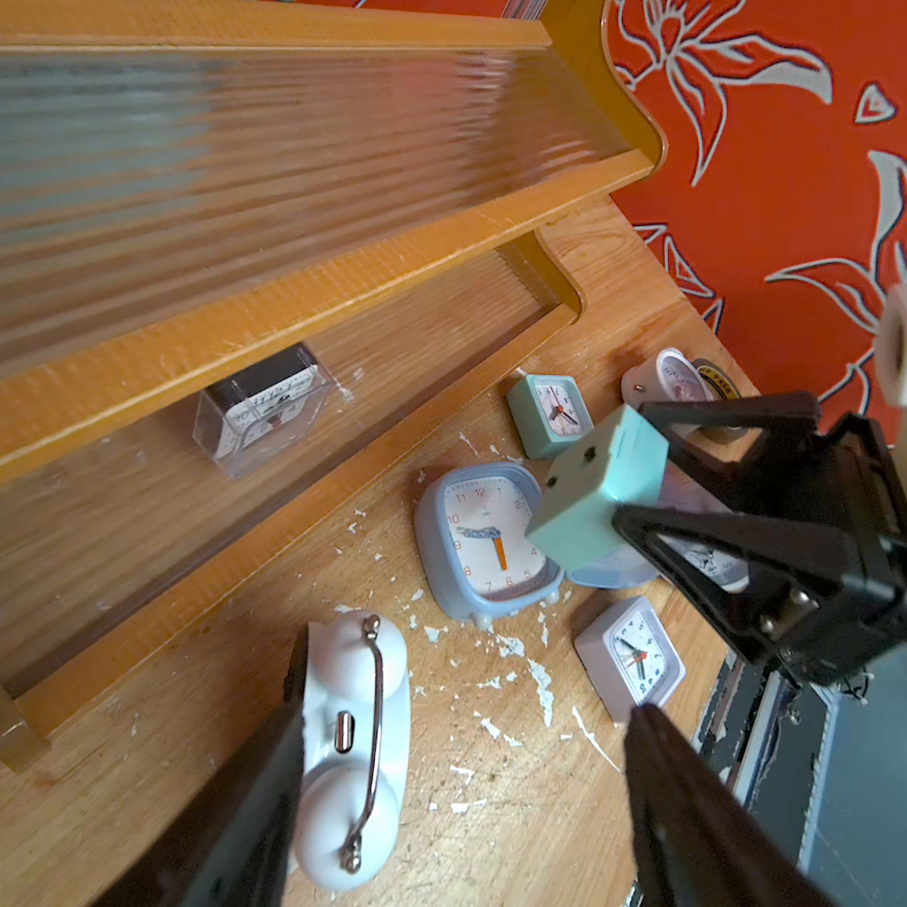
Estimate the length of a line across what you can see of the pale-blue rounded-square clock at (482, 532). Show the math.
True size: about 9.3 cm
Edges: (465, 468), (505, 616)
Size in the image = sqrt((505 - 465)^2 + (616 - 468)^2) = 153 px
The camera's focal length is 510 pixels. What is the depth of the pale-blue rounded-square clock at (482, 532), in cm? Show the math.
Depth = focal length * true size / size in the image = 510 * 9.3 / 153 = 31.0 cm
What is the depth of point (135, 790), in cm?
21.9
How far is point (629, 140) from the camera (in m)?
0.406
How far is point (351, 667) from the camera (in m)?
0.191
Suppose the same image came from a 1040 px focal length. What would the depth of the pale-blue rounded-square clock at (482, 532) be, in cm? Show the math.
Depth = focal length * true size / size in the image = 1040 * 9.3 / 153 = 63.2 cm
